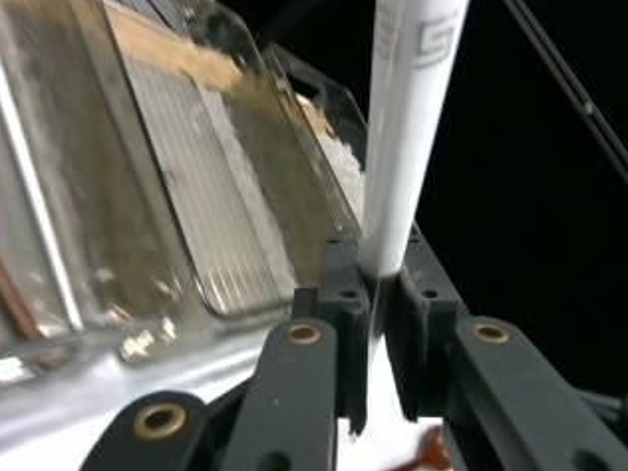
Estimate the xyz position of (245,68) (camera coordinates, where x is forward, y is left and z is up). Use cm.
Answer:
(40.8, 6.4, 15.7)

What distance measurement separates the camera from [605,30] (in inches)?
38.67

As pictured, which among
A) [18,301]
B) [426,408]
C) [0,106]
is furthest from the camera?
[0,106]

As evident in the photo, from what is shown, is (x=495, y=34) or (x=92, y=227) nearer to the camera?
(x=92, y=227)

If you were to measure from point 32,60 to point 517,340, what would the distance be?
281mm

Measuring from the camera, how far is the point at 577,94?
3.354 ft

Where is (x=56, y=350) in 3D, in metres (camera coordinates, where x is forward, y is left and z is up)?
(0.209, 0.122, -0.055)

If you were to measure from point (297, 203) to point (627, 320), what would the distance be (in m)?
1.027

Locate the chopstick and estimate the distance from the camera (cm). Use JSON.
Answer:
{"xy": [404, 146], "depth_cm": 6.5}

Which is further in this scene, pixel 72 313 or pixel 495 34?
pixel 495 34

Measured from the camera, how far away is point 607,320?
1.022 meters

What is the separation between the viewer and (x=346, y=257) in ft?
0.317

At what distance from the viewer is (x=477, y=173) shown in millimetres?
1147

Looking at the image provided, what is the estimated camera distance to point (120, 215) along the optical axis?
20.6 centimetres

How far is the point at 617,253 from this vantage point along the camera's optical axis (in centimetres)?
100.2

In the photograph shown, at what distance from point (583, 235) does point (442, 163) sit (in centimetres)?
40.0

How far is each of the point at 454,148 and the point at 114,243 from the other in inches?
43.50

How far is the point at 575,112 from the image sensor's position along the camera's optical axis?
3.371ft
